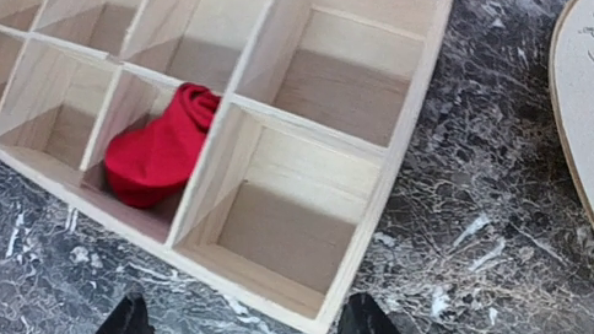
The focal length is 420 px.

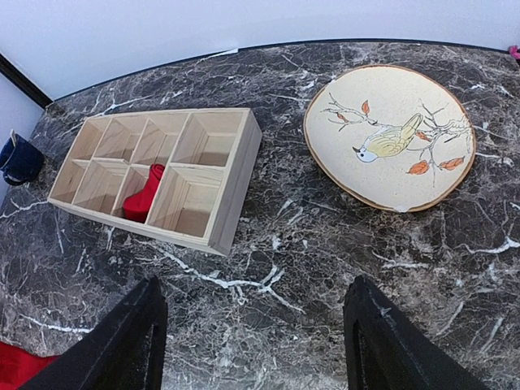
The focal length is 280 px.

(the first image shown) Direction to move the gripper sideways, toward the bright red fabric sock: left.
